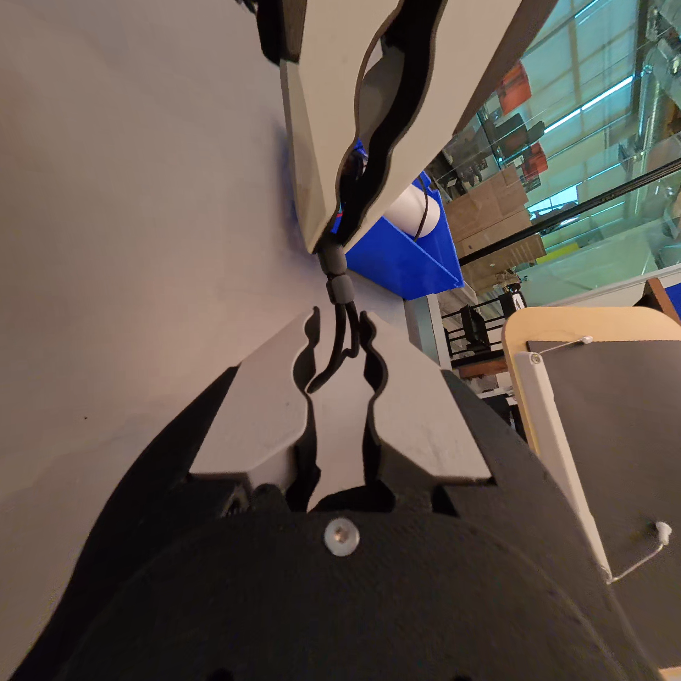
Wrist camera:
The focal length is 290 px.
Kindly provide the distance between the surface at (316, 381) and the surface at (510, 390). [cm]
337.9
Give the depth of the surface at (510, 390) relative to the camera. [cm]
298.6
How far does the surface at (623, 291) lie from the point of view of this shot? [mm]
3069
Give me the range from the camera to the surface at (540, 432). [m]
0.293
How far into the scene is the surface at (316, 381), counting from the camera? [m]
0.161
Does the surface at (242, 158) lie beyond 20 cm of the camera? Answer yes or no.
Yes
